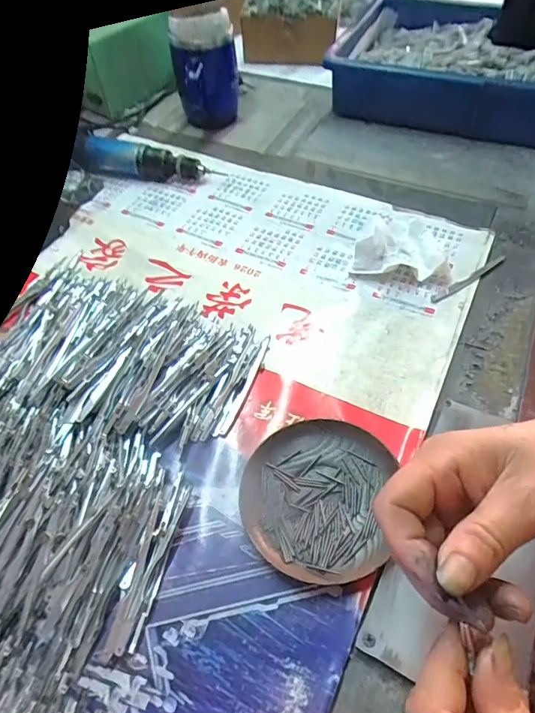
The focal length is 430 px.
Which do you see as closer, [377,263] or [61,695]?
[61,695]

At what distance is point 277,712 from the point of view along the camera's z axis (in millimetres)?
248

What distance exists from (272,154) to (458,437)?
1.728 feet

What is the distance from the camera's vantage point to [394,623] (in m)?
0.264

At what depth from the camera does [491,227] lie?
1.600 ft

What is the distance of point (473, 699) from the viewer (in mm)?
176

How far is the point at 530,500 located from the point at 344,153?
55.1cm

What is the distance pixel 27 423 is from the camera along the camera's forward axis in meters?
0.333

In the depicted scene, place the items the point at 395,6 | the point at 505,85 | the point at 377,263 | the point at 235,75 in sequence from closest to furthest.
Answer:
the point at 377,263 < the point at 505,85 < the point at 235,75 < the point at 395,6

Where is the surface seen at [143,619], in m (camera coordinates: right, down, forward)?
(-0.080, 0.171, 0.278)

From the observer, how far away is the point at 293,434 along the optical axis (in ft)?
1.122

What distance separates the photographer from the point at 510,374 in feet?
1.230

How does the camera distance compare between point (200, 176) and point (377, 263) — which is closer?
point (377, 263)

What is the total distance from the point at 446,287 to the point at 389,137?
32.0 centimetres

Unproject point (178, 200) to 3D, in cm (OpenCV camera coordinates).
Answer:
(-11.5, -20.0, 55.8)

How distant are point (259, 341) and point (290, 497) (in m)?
0.152

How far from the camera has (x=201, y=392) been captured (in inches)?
14.42

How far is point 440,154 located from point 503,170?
0.288ft

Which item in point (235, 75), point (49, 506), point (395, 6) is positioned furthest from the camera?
point (395, 6)

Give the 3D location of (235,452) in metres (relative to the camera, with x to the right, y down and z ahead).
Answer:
(-0.025, 0.078, 0.348)

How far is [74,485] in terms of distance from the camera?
321 millimetres

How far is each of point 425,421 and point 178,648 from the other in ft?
0.794

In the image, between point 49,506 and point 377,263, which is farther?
point 377,263
